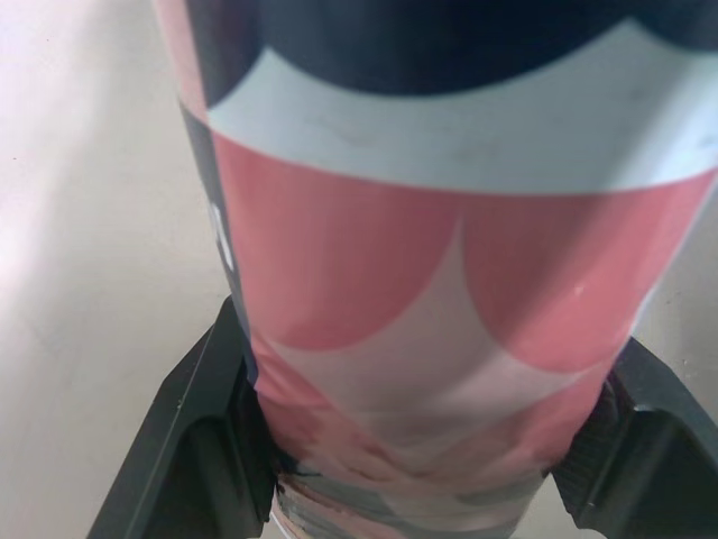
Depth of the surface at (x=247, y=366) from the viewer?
62 millimetres
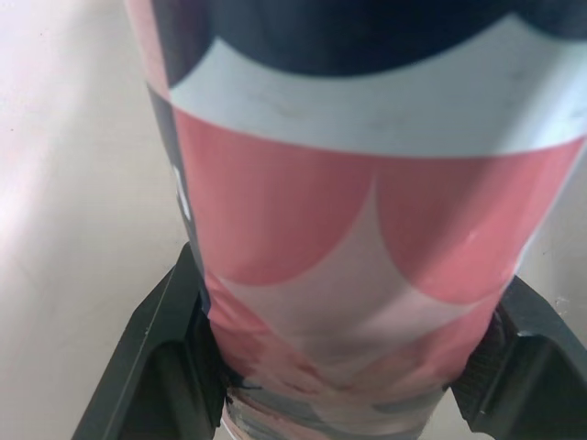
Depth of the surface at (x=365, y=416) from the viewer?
62 millimetres
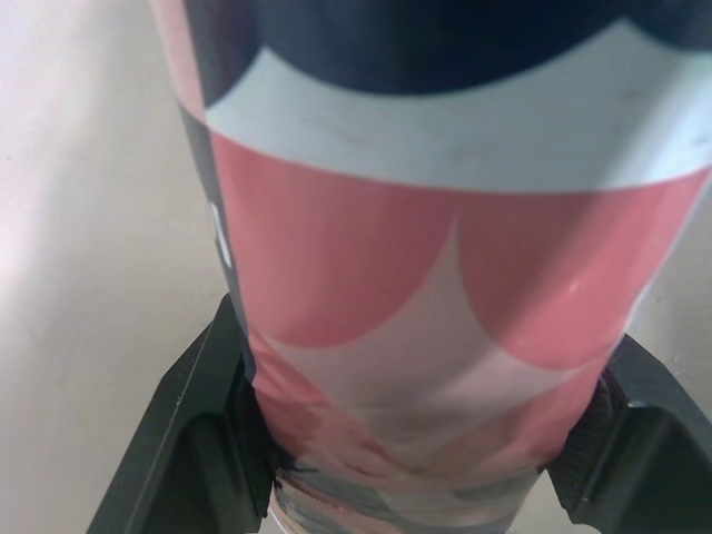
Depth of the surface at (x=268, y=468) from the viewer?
69 millimetres
